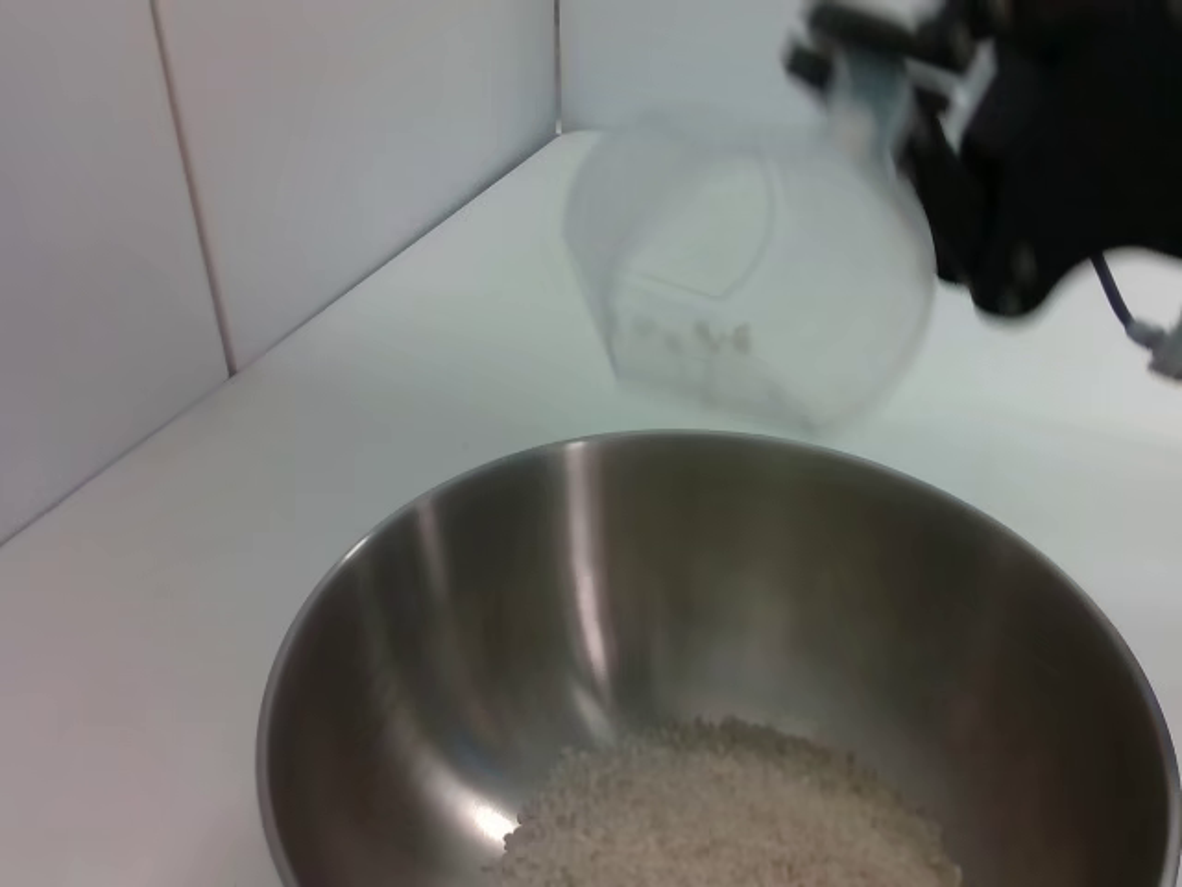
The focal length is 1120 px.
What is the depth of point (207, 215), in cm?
52.4
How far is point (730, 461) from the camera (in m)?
0.381
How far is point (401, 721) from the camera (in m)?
0.337
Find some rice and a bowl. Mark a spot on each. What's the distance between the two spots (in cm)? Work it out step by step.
Rice: at (739, 814), depth ≈ 35.2 cm
Bowl: at (610, 610), depth ≈ 38.7 cm
Offset across the image ≈ 7.0 cm
Depth offset = 38.7 - 35.2 = 3.5 cm
Total distance = √(offset across the image² + depth offset²) = √(7.0² + 3.5²) = 7.8 cm
